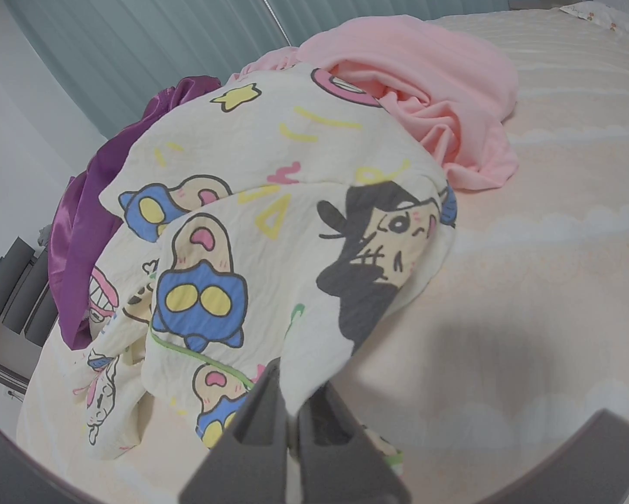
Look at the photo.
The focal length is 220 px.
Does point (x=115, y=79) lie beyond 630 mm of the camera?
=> Yep.
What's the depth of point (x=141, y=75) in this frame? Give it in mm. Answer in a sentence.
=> The depth of point (x=141, y=75) is 932 mm.
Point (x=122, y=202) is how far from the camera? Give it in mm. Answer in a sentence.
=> Point (x=122, y=202) appears at a camera distance of 71 mm.
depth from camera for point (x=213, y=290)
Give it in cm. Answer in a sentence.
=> The distance from the camera to point (x=213, y=290) is 8.2 cm.
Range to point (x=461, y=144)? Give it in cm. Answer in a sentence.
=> The estimated depth of point (x=461, y=144) from the camera is 9.0 cm.
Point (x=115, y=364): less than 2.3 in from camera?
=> Nope.
